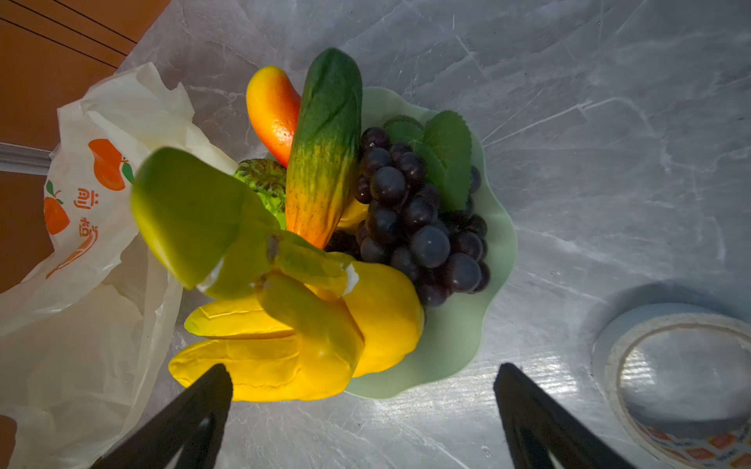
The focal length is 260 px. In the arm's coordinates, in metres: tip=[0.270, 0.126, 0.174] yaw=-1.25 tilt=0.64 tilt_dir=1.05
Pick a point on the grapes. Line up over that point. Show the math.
Grapes: at (415, 219)
Spot straight below the gripper: (394, 341)
Offset right in the picture ≈ 0.006 m
Offset up in the picture ≈ 0.054 m
Picture right, in the arm's axes = (cos(yaw), sin(yaw)) = (cos(-1.25), sin(-1.25)) = (0.315, -0.949)
Picture up, in the arm's axes = (-sin(yaw), cos(yaw)) = (0.949, 0.315)
Move = offset right · picture right + offset up · picture up = 0.006 · (0.315, -0.949) + 0.054 · (0.949, 0.315) = (0.053, 0.011) m
New position = tip + move = (0.270, 0.126) + (0.053, 0.011) = (0.323, 0.137) m
Distance to move = √(0.053² + 0.011²) = 0.054 m
Lined up already (within 0.02 m)? 0.054 ≥ 0.02, so no
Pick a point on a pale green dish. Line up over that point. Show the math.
Pale green dish: at (455, 345)
Spot straight below the gripper: (394, 341)
Offset right in the picture ≈ 0.019 m
Offset up in the picture ≈ -0.026 m
Picture right, in the arm's axes = (cos(yaw), sin(yaw)) = (cos(-1.25), sin(-1.25)) = (0.315, -0.949)
Picture up, in the arm's axes = (-sin(yaw), cos(yaw)) = (0.949, 0.315)
Move = offset right · picture right + offset up · picture up = 0.019 · (0.315, -0.949) + (-0.026) · (0.949, 0.315) = (-0.019, -0.026) m
New position = tip + move = (0.270, 0.126) + (-0.019, -0.026) = (0.251, 0.100) m
Distance to move = √((-0.019)² + (-0.026)²) = 0.032 m
Lined up already (within 0.02 m)? 0.032 ≥ 0.02, so no
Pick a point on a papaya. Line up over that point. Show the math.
Papaya: at (325, 162)
Spot straight below the gripper: (394, 341)
Offset right in the picture ≈ -0.052 m
Offset up in the picture ≈ 0.088 m
Picture right, in the arm's axes = (cos(yaw), sin(yaw)) = (cos(-1.25), sin(-1.25)) = (0.315, -0.949)
Picture up, in the arm's axes = (-sin(yaw), cos(yaw)) = (0.949, 0.315)
Move = offset right · picture right + offset up · picture up = -0.052 · (0.315, -0.949) + 0.088 · (0.949, 0.315) = (0.067, 0.077) m
New position = tip + move = (0.270, 0.126) + (0.067, 0.077) = (0.337, 0.203) m
Distance to move = √(0.067² + 0.077²) = 0.102 m
Lined up already (within 0.02 m)? 0.102 ≥ 0.02, so no
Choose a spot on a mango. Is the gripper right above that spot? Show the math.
Mango: at (272, 110)
Spot straight below the gripper: (394, 341)
Offset right in the picture ≈ -0.101 m
Offset up in the picture ≈ 0.130 m
Picture right, in the arm's axes = (cos(yaw), sin(yaw)) = (cos(-1.25), sin(-1.25)) = (0.315, -0.949)
Picture up, in the arm's axes = (-sin(yaw), cos(yaw)) = (0.949, 0.315)
Move = offset right · picture right + offset up · picture up = -0.101 · (0.315, -0.949) + 0.130 · (0.949, 0.315) = (0.092, 0.137) m
New position = tip + move = (0.270, 0.126) + (0.092, 0.137) = (0.362, 0.263) m
Distance to move = √(0.092² + 0.137²) = 0.165 m
Lined up (within 0.02 m)? 0.165 ≥ 0.02, so no
